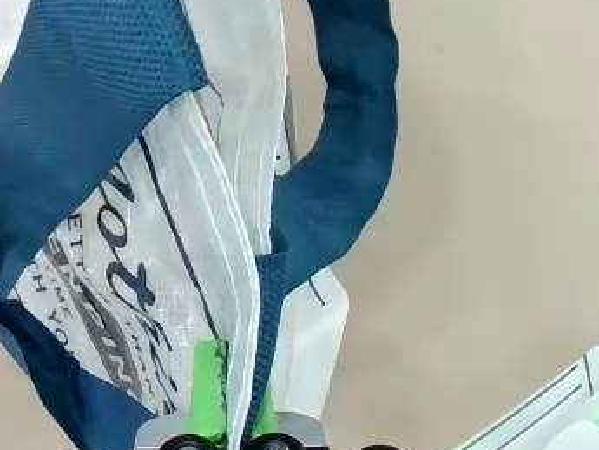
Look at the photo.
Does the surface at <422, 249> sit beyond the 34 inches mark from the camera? nope
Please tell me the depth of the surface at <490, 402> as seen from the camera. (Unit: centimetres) roughly 48.0 centimetres
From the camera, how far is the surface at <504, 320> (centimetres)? roughly 48.0 centimetres
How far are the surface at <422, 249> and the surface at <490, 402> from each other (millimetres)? roughly 145 millimetres
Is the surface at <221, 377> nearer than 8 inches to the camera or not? yep
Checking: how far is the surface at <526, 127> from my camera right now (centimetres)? roughly 48.1 centimetres
